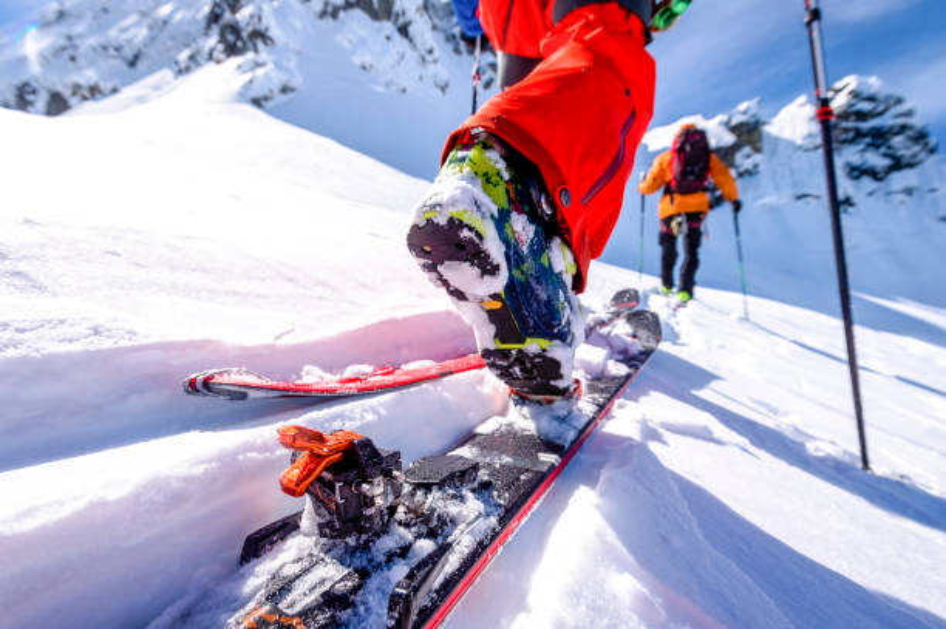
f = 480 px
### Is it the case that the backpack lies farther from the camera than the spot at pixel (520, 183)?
Yes.

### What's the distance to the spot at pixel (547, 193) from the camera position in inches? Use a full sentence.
From the look of it, the spot at pixel (547, 193) is 42.0 inches from the camera.

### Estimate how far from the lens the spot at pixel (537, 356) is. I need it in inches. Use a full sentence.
The photo places the spot at pixel (537, 356) at a depth of 44.0 inches.

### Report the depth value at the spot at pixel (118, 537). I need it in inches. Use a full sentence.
Looking through the camera, the spot at pixel (118, 537) is about 31.5 inches away.

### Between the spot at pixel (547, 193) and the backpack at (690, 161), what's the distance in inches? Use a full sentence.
Measured point to point, the spot at pixel (547, 193) and the backpack at (690, 161) are 131.4 inches apart.

